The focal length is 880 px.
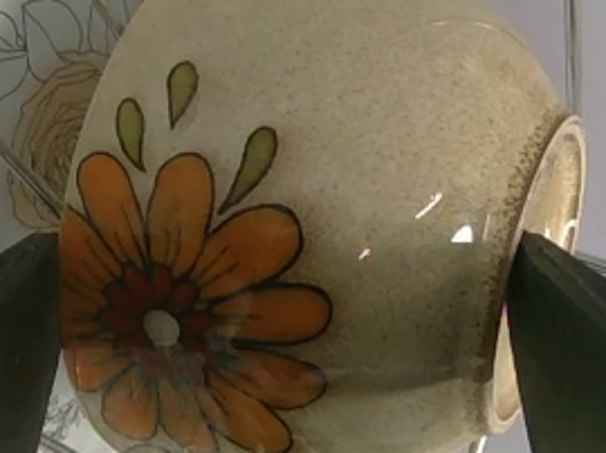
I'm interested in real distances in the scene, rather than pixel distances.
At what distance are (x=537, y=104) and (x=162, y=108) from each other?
0.059m

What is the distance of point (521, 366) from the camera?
0.459 ft

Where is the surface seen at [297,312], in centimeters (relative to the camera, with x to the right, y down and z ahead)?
(-0.1, 1.2, 12.3)

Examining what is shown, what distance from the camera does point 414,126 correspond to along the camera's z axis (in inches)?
4.94

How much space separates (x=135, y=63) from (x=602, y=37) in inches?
7.30

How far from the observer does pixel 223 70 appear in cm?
12.8

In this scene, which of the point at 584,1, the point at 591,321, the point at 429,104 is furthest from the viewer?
the point at 584,1

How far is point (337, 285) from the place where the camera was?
0.400 ft

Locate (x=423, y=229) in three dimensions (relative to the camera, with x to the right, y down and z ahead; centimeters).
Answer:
(1.7, 0.0, 12.4)

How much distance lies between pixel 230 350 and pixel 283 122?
0.110 feet

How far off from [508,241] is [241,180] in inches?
1.62

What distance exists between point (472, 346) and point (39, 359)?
2.51 inches

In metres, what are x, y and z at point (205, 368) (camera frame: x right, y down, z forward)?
(-0.014, 0.020, 0.130)

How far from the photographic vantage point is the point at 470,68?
13.3cm

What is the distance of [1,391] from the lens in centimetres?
11.6

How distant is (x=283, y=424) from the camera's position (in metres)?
0.130

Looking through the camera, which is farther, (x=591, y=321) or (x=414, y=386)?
(x=414, y=386)

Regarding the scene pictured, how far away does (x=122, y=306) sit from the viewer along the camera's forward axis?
134mm

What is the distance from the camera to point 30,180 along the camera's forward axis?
16.9 centimetres

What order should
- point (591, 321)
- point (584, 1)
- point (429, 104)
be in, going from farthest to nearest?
1. point (584, 1)
2. point (429, 104)
3. point (591, 321)

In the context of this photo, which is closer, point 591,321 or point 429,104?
point 591,321
